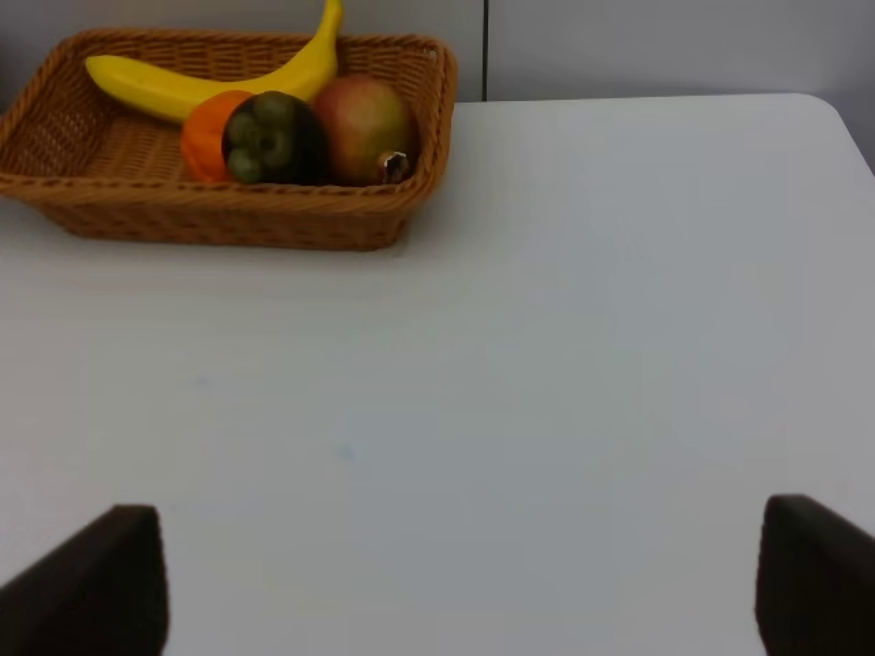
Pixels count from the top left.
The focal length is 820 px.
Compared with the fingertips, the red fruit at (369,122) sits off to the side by 0.043 meters left.
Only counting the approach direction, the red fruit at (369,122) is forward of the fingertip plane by 0.428 meters.
